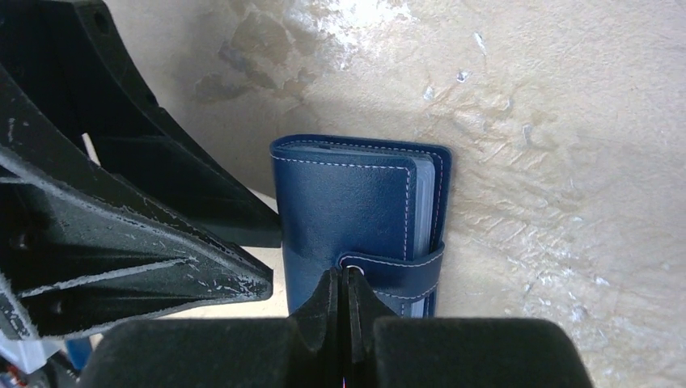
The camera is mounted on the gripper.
The wallet located at (x=348, y=210) — depth?
A) 0.14 metres
B) 0.07 metres
Answer:
A
From the camera, how far is the spot at pixel (x=646, y=250)?
A) 0.13 metres
B) 0.27 metres
Answer:
A
Camera-to-spot at pixel (x=506, y=227) range?
A) 0.27 metres
B) 0.15 metres
Answer:
B
If I'm looking through this camera, how far away is the spot at pixel (x=397, y=194)?
A) 0.06 metres
B) 0.13 metres
Answer:
B
